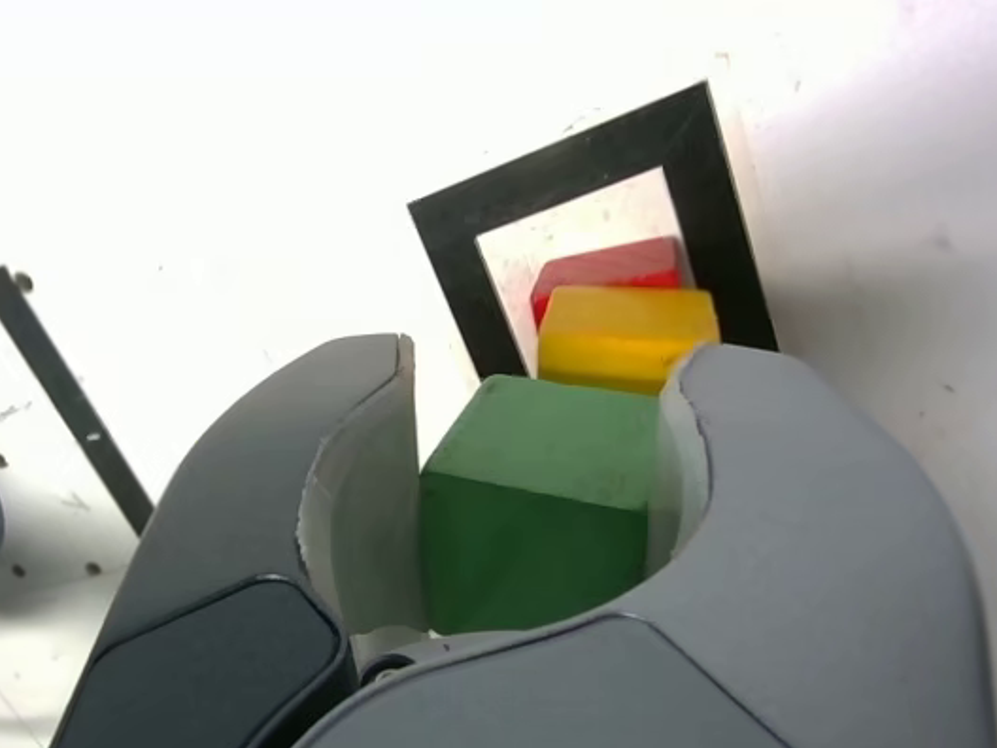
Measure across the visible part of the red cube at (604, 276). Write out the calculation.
Real span ≈ 4.2 cm
Endpoints: (532, 296), (677, 256)
Span in the image = √((677 − 532)² + (296 − 256)²) = 150 px
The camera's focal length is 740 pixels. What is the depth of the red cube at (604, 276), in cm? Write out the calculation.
Distance from the camera = focal length × real span ÷ span in the image = 740 × 4.2 ÷ 150 = 20.7 cm
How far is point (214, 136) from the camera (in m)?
0.255
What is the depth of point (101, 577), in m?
0.372
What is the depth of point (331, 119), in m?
0.242
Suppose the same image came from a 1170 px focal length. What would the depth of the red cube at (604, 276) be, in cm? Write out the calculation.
Distance from the camera = focal length × real span ÷ span in the image = 1170 × 4.2 ÷ 150 = 32.8 cm
